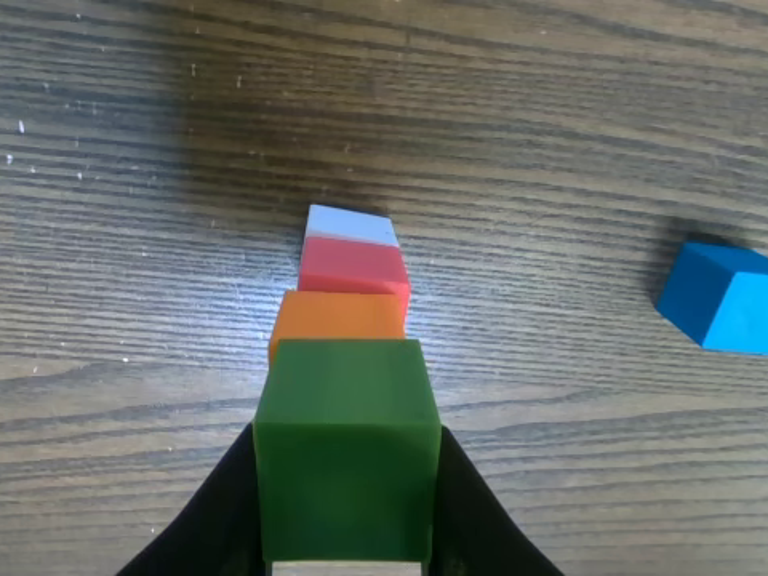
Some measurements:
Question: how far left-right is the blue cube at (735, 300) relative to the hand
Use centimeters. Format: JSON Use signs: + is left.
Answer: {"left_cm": -11.3}

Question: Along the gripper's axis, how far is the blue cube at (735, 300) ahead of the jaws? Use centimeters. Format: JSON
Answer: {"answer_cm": 6.2}

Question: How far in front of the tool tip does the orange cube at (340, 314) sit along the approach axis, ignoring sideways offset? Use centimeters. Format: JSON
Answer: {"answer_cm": 1.7}

